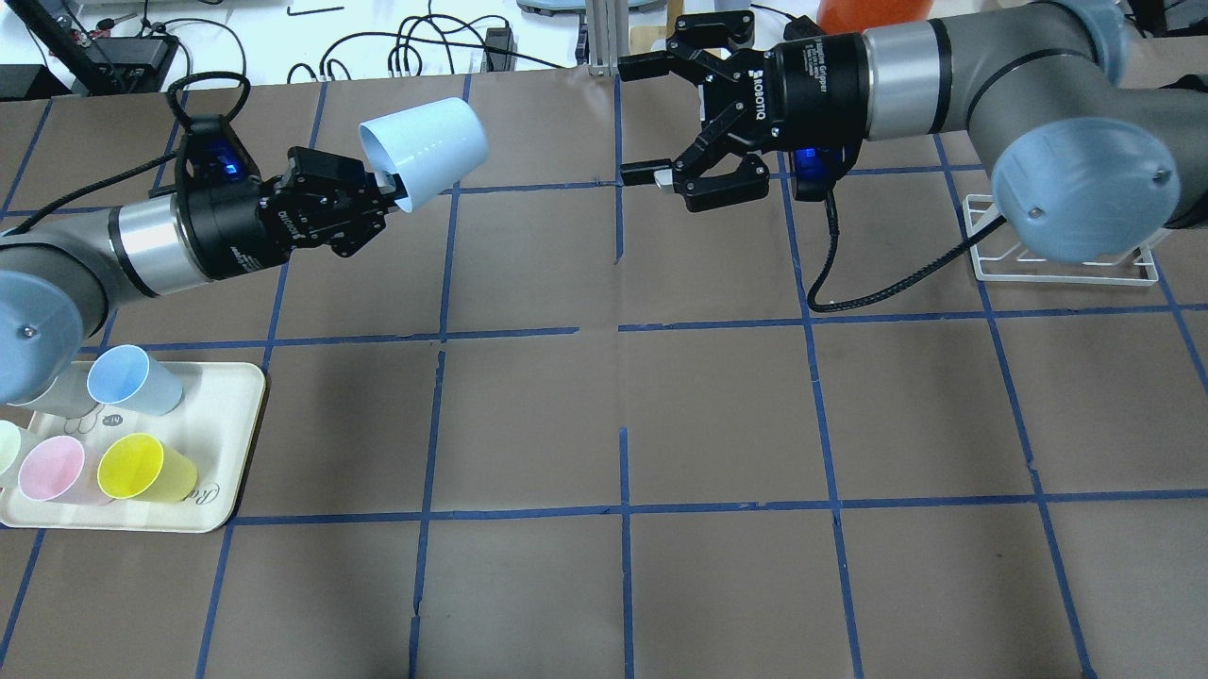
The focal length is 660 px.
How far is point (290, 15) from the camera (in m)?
1.292
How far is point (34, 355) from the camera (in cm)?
39.8
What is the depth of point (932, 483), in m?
0.779
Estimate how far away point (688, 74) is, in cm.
50.5
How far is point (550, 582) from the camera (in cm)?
75.7
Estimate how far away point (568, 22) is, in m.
1.229
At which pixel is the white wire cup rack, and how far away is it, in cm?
(997, 257), 89.2 cm
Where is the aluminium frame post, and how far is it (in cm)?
(608, 21), 97.3 cm
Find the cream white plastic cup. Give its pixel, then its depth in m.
(11, 459), 0.772 m
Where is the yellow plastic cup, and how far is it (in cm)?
(140, 467), 80.6 cm
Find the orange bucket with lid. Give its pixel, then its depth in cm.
(833, 17), 112.0 cm
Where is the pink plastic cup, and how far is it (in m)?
(57, 469), 0.795 m
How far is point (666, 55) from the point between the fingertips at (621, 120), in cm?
5.9
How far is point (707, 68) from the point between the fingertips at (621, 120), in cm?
7.2
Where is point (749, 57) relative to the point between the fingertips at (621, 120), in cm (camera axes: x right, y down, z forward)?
9.2, -3.8, -2.1
